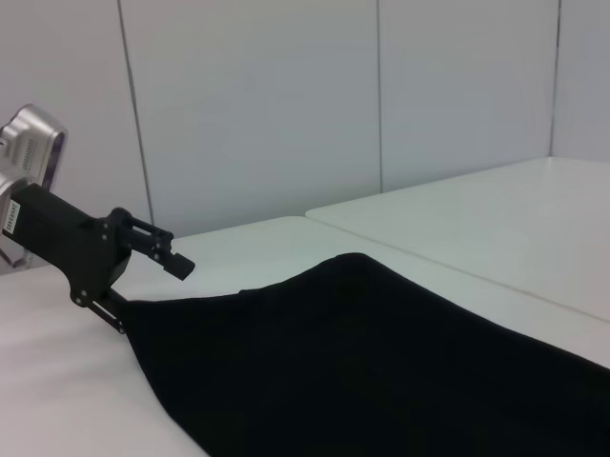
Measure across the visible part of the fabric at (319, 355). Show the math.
Physical size ≈ 32.8 cm
Endpoints: (136, 355), (574, 355)
Size in pixels = 574 − 136 = 438 px
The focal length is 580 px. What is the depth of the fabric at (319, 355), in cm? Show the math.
Distance = focal length × physical size ÷ size in pixels = 580 × 32.8 ÷ 438 = 43.4 cm
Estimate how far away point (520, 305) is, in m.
0.510
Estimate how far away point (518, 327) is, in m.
0.469
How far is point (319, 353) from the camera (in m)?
0.441
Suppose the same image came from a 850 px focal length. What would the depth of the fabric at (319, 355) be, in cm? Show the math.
Distance = focal length × physical size ÷ size in pixels = 850 × 32.8 ÷ 438 = 63.7 cm
